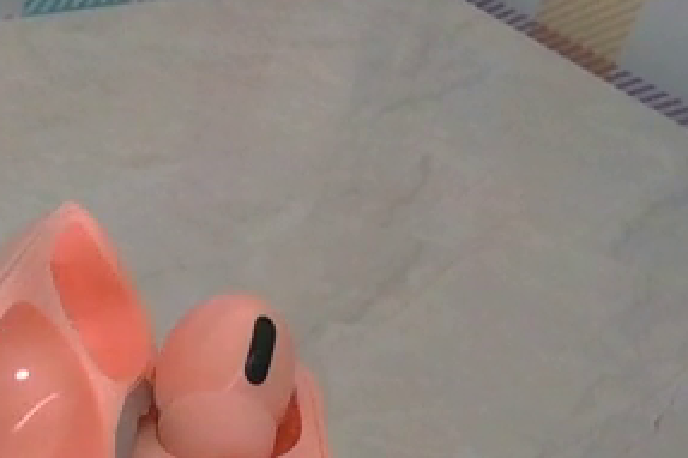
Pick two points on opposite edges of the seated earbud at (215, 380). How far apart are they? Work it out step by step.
True span: about 1.5 cm
Edge pixels: (154, 380), (293, 380)
Span in pixels = 293 - 154 = 139 px
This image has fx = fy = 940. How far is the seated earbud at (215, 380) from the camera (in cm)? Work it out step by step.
Depth = focal length * true span / span in pixels = 940 * 1.5 / 139 = 10.1 cm
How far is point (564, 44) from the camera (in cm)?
83.6
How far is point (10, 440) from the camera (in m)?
0.07
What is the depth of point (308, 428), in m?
0.10
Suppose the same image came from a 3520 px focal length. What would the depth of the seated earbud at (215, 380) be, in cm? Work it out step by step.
Depth = focal length * true span / span in pixels = 3520 * 1.5 / 139 = 38.0 cm
